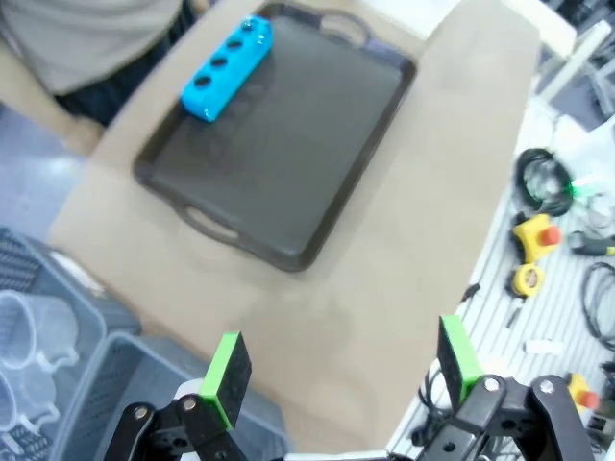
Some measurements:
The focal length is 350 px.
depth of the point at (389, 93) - 51.3 centimeters.
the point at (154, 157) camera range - 46.3 centimeters.
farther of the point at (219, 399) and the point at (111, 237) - The point at (111, 237).
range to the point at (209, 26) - 51.8 centimeters.
